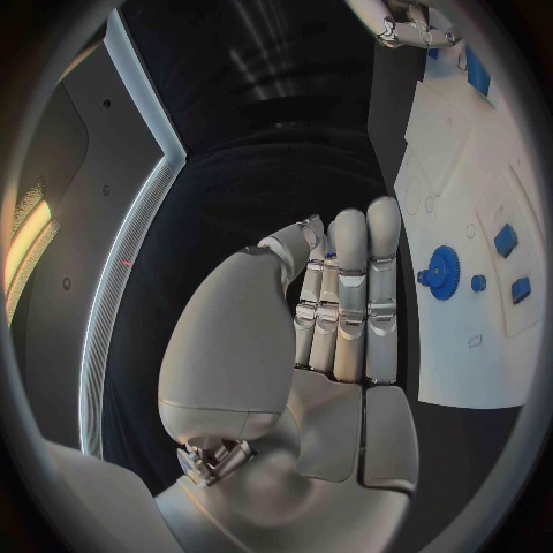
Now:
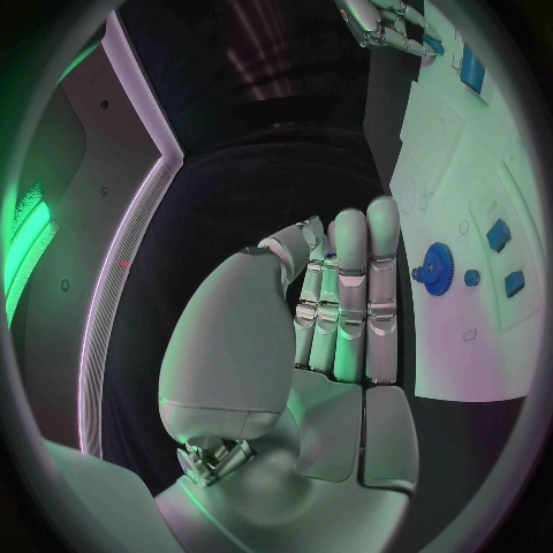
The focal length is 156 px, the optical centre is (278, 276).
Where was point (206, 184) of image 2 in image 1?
[209, 184]
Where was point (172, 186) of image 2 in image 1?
[174, 185]
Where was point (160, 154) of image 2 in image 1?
[163, 154]
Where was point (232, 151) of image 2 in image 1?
[234, 151]
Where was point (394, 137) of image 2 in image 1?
[399, 138]
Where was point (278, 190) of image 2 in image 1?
[280, 190]
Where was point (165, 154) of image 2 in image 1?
[167, 154]
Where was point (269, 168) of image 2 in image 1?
[271, 168]
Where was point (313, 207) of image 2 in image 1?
[316, 208]
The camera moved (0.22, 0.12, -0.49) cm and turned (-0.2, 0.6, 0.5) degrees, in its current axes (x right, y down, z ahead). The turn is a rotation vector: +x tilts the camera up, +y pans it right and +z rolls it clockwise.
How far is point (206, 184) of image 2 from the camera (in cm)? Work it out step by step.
In image 1: (209, 184)
Lens distortion: too large to triangulate
Estimated depth ≈ 100.1 cm
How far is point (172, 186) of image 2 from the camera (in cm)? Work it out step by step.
In image 1: (174, 185)
Lens distortion: too large to triangulate
Estimated depth ≈ 122.7 cm
